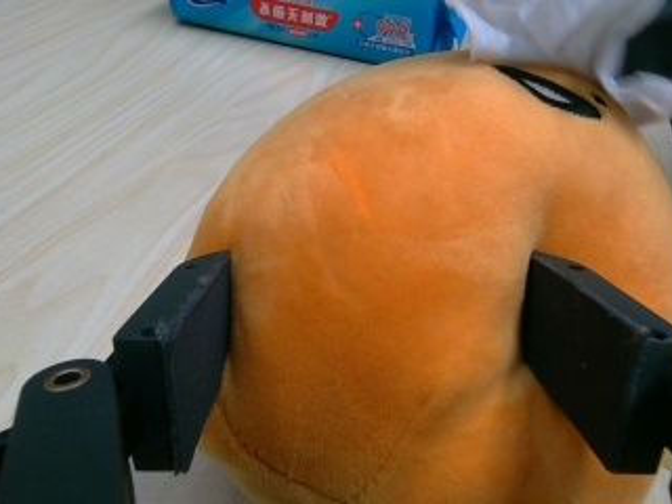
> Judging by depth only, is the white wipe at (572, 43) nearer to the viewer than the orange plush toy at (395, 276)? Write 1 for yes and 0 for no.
0
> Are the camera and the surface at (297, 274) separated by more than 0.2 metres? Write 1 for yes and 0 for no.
0
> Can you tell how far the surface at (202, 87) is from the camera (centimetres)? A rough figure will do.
27 centimetres.
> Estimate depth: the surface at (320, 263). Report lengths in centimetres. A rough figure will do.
9 centimetres.
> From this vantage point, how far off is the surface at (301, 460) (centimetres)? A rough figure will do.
9 centimetres.
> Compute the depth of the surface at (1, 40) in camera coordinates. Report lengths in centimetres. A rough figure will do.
29 centimetres.
